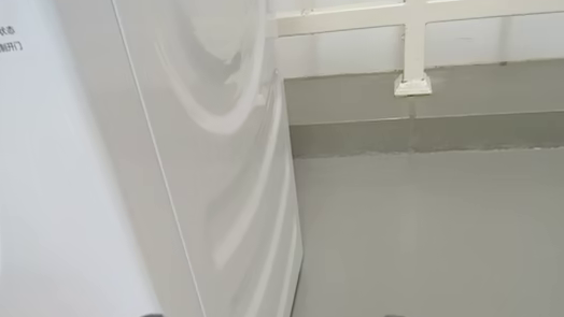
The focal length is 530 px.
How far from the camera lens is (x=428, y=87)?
0.999m

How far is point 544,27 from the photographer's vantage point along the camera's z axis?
105.4cm

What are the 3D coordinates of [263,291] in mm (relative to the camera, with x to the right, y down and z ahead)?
(-18, 130, 504)

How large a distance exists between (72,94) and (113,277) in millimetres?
102

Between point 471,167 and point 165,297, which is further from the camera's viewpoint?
point 471,167

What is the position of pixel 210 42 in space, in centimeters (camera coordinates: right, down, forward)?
(-5.0, -8.0, 38.4)

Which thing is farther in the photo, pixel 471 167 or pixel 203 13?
pixel 471 167

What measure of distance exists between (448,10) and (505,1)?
0.093 metres

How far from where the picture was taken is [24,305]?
0.294 meters

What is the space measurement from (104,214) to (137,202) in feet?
0.059

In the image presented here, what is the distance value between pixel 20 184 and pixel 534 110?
87.2 centimetres

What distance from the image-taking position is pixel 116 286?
0.901ft

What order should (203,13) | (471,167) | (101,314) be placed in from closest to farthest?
(101,314)
(203,13)
(471,167)

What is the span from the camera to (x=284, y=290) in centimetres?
60.9

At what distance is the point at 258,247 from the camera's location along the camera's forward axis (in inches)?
19.40

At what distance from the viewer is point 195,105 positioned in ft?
1.141

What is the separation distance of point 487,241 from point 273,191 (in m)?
0.356

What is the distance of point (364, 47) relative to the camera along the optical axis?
103.9 centimetres

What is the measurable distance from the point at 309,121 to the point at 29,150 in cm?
75.4

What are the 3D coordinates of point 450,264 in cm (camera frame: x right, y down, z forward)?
(22.7, 14.3, 71.0)

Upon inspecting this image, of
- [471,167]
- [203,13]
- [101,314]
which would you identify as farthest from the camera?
[471,167]

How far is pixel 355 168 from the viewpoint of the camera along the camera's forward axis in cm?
97.4
